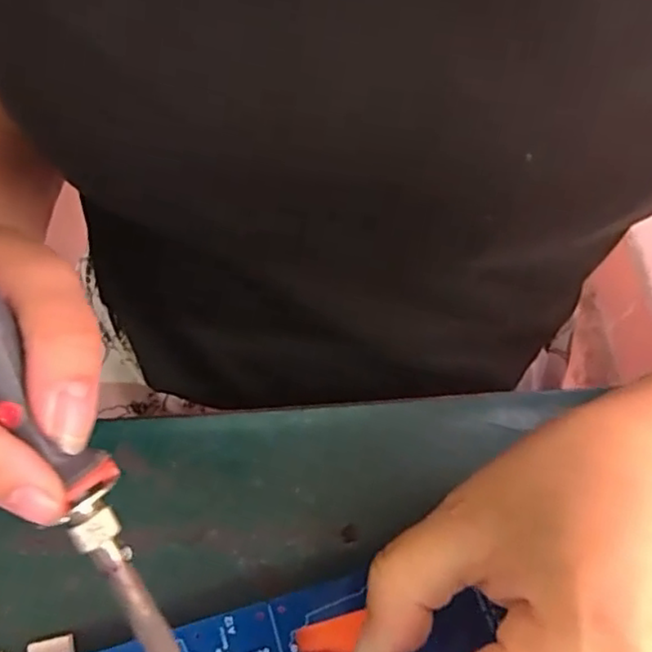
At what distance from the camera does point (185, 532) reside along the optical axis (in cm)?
25.1

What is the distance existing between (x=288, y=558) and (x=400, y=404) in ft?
0.26

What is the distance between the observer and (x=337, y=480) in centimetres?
26.6

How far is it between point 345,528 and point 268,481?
3.5 cm

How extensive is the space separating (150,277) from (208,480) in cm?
8.7

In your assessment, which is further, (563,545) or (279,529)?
(279,529)

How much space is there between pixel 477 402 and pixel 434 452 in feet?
0.09

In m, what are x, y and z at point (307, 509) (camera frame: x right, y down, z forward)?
(-0.009, 0.073, 0.259)

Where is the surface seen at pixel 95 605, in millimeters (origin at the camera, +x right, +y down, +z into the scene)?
(-88, 106, 236)

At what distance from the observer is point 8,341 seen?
0.17 metres

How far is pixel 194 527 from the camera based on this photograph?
0.828 ft

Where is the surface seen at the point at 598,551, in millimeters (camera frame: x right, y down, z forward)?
(60, 50, 156)

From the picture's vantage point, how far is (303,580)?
9.76 inches

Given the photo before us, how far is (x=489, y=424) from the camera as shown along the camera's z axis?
277 millimetres

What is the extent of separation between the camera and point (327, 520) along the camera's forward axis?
0.26m

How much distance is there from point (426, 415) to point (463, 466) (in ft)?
0.08

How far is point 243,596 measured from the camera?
0.24m

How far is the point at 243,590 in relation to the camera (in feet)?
0.80
